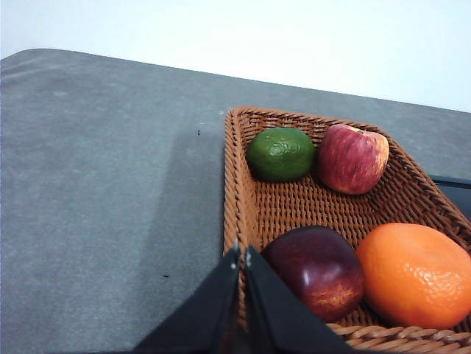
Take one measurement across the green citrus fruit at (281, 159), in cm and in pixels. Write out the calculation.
True size ~ 5.7 cm
Edge pixels: (281, 127), (281, 181)
Size in the image = 181 - 127 = 54 px
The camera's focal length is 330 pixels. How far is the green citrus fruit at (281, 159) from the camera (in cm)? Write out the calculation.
Distance from the camera = focal length * true size / size in the image = 330 * 5.7 / 54 = 34.8 cm
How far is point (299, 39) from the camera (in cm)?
68.1
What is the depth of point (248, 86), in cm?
68.5
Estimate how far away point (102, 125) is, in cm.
44.0
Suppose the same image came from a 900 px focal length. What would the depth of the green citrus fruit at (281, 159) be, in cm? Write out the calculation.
Distance from the camera = focal length * true size / size in the image = 900 * 5.7 / 54 = 95.0 cm
